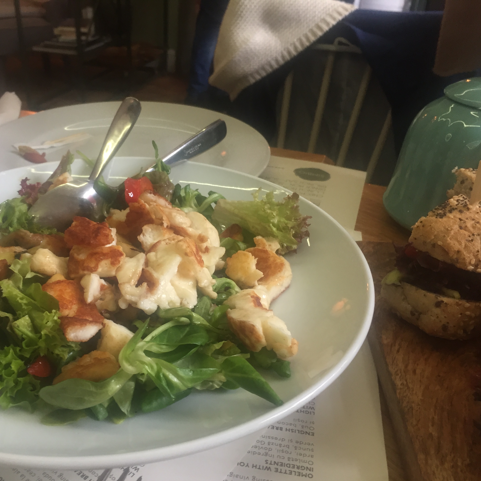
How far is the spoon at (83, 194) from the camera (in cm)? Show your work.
Edge pixels: (139, 102), (34, 222)
Actual span across the line of sight ≈ 12.4 cm
Apparent span = sqrt((139 - 34)^2 + (222 - 102)^2) = 159 px
Focal length ≈ 550 px
Depth = focal length * actual span / apparent span = 550 * 12.4 / 159 = 42.9 cm
